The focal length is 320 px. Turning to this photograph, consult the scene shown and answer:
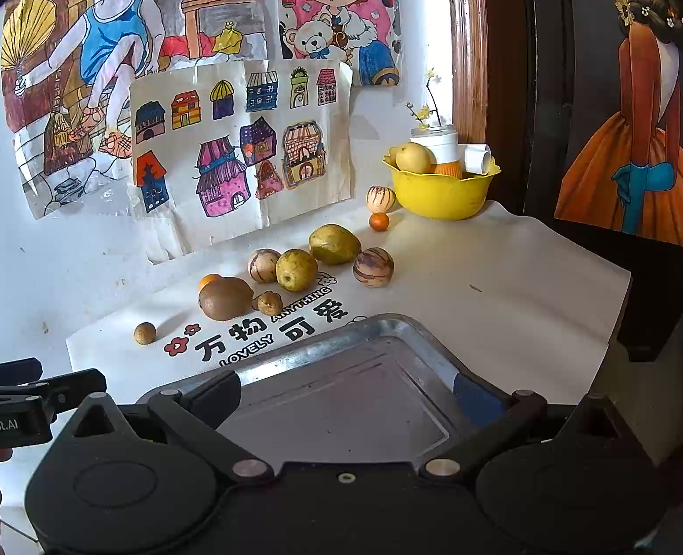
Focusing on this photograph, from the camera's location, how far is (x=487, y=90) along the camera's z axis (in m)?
0.51

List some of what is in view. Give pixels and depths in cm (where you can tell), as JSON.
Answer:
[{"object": "dark painted panel", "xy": [625, 123]}, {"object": "striped melon", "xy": [380, 198], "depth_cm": 57.6}, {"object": "tiny orange", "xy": [379, 221], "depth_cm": 53.4}, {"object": "metal tray", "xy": [357, 396], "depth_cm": 28.3}, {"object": "kiwi", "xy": [225, 298], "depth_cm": 35.8}]

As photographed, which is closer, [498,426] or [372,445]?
[498,426]

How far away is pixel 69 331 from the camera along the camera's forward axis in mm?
359

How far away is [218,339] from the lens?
1.159ft

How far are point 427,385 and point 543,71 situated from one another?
77.2 cm

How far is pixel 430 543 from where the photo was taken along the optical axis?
0.04m

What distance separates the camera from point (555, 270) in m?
0.42

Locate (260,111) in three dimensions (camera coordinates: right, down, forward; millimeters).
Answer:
(-118, -242, 426)

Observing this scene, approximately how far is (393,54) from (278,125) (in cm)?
28.2

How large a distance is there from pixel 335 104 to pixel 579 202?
0.70m

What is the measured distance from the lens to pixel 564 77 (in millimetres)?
549

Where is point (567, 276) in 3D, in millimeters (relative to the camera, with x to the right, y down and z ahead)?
(336, -6, 409)

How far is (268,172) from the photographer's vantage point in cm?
47.6

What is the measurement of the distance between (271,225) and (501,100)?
52.8cm

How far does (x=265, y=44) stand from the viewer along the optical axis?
380 mm

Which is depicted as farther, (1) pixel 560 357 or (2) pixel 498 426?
(1) pixel 560 357

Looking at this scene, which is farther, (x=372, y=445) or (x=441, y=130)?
(x=441, y=130)
